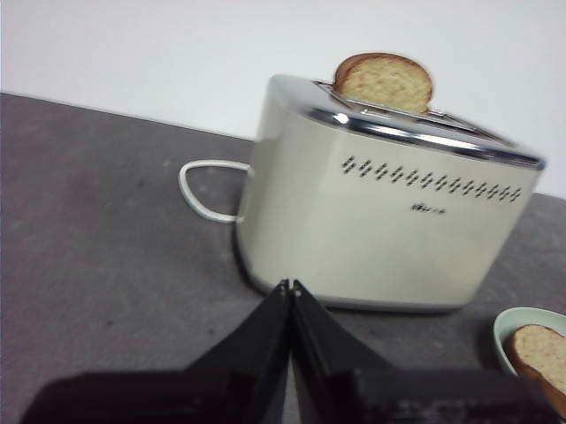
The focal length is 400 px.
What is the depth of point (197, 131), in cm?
74.1
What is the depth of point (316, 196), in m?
0.304
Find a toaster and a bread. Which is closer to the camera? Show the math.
Toaster: pixel (387, 208), depth ≈ 31.8 cm
Bread: pixel (382, 79), depth ≈ 37.6 cm
Depths: 31.8 < 37.6
Answer: toaster
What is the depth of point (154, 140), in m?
0.638
